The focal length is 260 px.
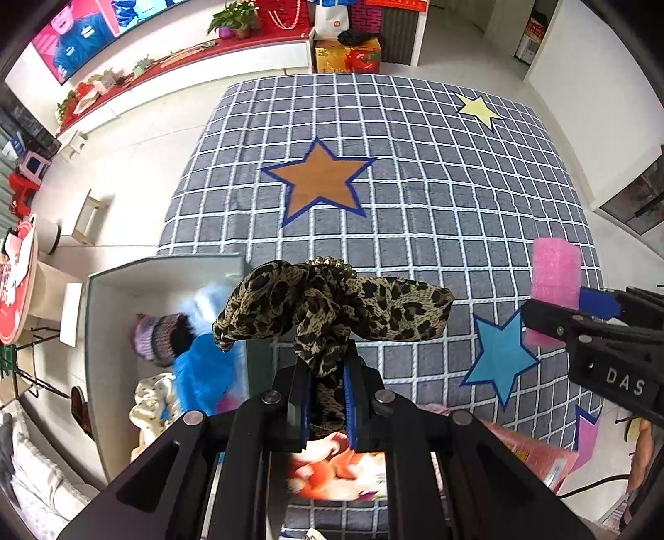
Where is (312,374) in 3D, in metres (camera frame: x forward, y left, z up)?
(0.095, 0.005, -0.035)

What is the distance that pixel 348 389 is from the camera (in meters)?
0.085

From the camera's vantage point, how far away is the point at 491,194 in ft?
1.008

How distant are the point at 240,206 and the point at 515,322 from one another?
0.398 meters

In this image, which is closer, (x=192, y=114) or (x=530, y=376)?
(x=530, y=376)

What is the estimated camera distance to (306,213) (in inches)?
12.28

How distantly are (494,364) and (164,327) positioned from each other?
1.253 feet

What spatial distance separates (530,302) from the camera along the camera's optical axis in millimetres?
120

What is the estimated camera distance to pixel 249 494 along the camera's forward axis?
40 mm

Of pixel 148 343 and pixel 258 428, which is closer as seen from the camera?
pixel 258 428

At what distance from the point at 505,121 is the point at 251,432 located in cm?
62.1

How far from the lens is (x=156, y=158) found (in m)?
1.062

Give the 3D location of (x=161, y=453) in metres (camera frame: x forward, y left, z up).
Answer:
(0.048, 0.046, -0.047)

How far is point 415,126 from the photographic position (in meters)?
0.345

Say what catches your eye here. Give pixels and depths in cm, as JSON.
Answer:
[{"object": "blue star", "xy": [499, 353], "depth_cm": 25.7}, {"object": "yellow star", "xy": [477, 109], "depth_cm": 35.8}, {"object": "purple knit hat", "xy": [159, 336], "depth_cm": 21.7}, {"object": "orange star", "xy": [320, 182], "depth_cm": 32.2}, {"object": "grey storage box", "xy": [166, 265], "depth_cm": 21.4}, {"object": "grey checked rug", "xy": [415, 216], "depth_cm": 30.4}]

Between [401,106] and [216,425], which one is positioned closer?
[216,425]

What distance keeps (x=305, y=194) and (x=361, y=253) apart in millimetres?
108

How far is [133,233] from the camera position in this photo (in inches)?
37.49
